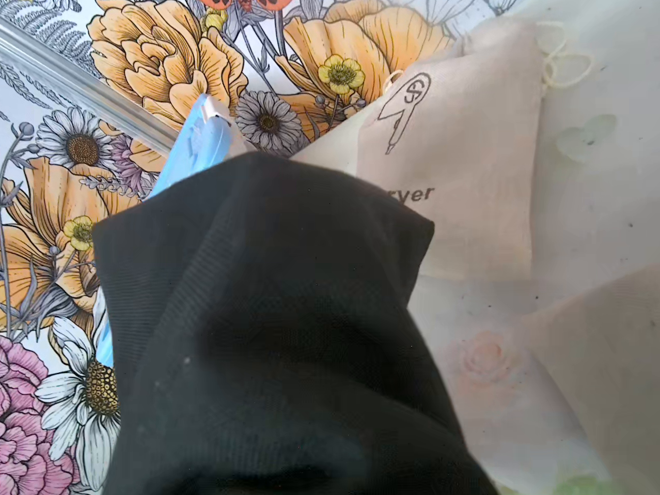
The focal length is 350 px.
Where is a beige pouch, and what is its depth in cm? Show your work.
Location: (448, 134)
Opposite edges: (358, 140), (534, 151)
Size in pixels = sqrt((534 - 358)^2 + (151 - 140)^2) = 176 px
True size ≈ 13.6 cm
Distance = focal length * true size / size in pixels = 350 * 13.6 / 176 = 27.0 cm
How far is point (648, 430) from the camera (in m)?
0.123
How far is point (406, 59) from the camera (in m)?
0.436
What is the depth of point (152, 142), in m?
0.673
